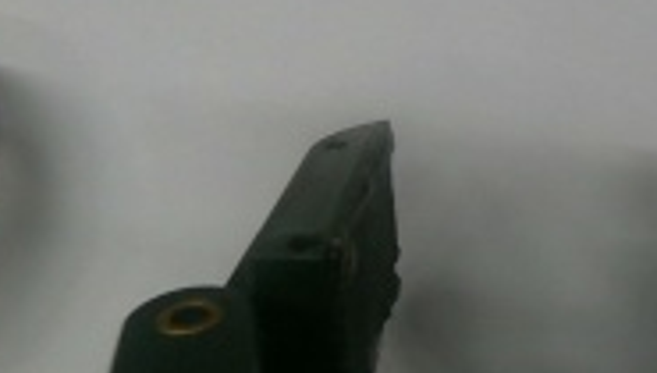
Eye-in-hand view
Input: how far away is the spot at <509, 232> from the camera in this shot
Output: About 0.121 m.
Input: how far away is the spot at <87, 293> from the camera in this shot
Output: About 0.128 m.
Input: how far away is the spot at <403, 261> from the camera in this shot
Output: About 0.123 m.
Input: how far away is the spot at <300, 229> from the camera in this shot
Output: About 0.076 m.
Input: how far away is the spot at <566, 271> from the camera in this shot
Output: About 0.117 m.
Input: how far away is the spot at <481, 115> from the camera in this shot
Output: About 0.131 m.
